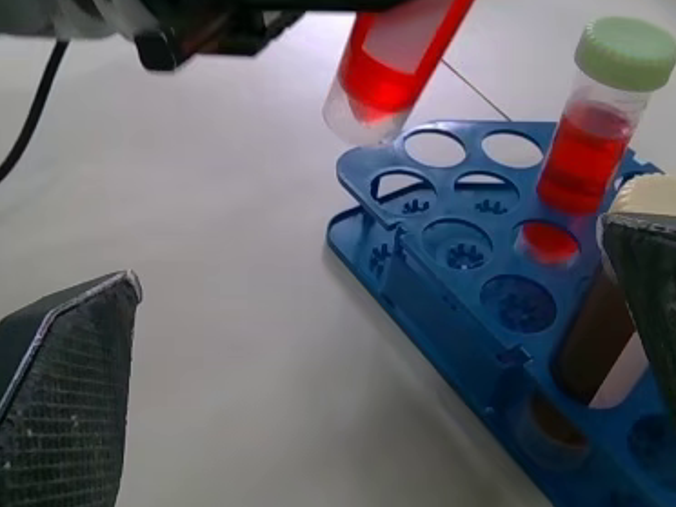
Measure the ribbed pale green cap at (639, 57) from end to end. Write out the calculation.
Actual span ~ 3.2 cm
Opposite edges: (582, 38), (673, 69)
Apparent span = sqrt((673 - 582)**2 + (69 - 38)**2) = 96 px
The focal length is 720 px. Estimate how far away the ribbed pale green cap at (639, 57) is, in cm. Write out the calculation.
Distance = focal length * actual span / apparent span = 720 * 3.2 / 96 = 24.0 cm
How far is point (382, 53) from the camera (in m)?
0.222
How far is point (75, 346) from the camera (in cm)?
8.1
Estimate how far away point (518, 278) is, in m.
0.262
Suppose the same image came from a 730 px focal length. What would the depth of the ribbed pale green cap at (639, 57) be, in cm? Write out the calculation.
Distance = focal length * actual span / apparent span = 730 * 3.2 / 96 = 24.3 cm
